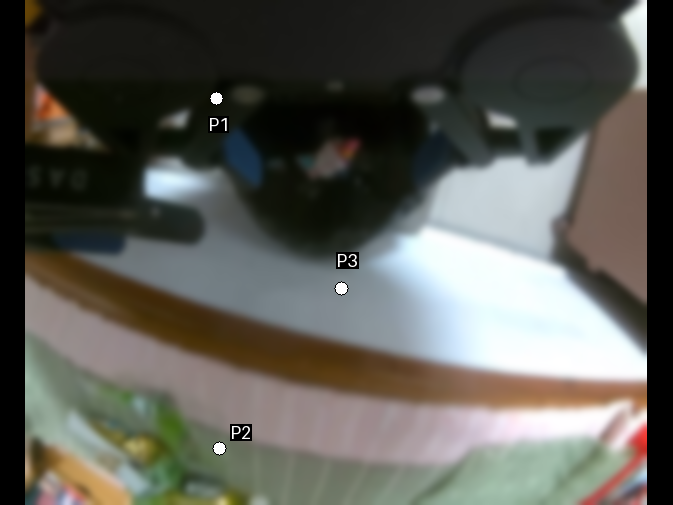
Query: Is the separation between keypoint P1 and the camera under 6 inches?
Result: yes
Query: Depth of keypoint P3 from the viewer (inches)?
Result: about 15 inches
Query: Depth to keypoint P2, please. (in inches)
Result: about 9 inches
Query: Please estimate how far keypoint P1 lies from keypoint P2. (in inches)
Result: about 11 inches
